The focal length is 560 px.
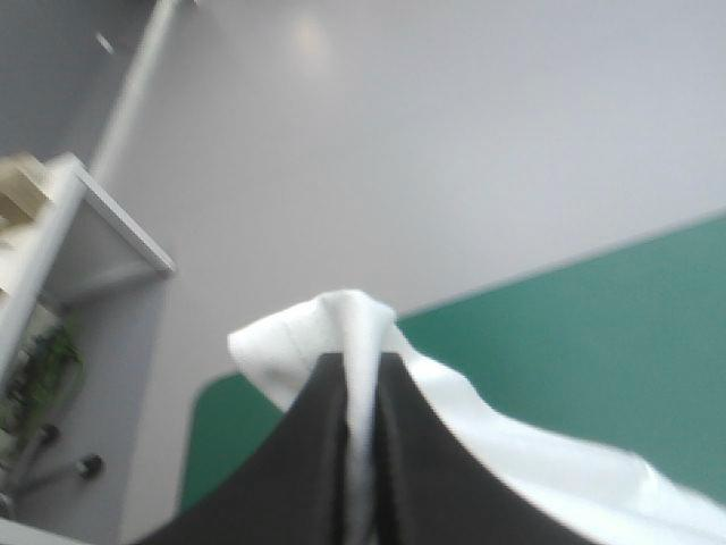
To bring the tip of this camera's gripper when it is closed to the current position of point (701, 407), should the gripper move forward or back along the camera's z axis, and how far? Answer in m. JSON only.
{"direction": "forward", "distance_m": 0.339}

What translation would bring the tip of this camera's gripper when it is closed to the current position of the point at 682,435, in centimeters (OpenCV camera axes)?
(25.5, 12.0, 32.9)

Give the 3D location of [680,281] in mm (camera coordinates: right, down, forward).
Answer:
(311, 35, 548)

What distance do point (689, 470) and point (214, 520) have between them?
475mm

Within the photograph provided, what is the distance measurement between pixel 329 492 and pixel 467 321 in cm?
55.3

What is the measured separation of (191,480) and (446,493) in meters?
0.602

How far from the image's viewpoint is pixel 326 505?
6.6 centimetres

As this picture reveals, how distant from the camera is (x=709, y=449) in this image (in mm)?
435

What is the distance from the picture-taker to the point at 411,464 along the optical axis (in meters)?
0.075

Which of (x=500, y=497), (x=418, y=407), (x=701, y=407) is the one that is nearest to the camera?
(x=500, y=497)

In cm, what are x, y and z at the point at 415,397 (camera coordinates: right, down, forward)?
(1.0, 2.6, 9.5)

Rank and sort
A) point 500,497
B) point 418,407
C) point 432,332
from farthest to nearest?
1. point 432,332
2. point 418,407
3. point 500,497

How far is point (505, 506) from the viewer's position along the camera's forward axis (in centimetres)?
6.5

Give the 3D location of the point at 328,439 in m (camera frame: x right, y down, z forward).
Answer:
(-0.004, 0.029, 0.082)

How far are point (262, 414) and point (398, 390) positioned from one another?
0.559 m

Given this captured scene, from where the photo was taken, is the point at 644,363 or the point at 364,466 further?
the point at 644,363

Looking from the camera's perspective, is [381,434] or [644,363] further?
[644,363]

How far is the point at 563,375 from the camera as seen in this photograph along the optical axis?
524 mm

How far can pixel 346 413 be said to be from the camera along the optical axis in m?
0.098

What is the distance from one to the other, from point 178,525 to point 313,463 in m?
0.020

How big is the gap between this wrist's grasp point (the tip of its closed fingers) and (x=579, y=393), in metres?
0.444

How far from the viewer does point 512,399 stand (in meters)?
0.526

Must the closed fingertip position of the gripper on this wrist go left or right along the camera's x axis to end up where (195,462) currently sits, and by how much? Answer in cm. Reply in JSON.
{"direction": "left", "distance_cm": 17.7}

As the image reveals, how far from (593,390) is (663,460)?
78mm

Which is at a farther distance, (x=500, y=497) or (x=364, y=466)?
(x=364, y=466)

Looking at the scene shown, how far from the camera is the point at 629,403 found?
0.483 m

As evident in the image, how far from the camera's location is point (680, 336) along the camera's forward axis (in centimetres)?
50.9
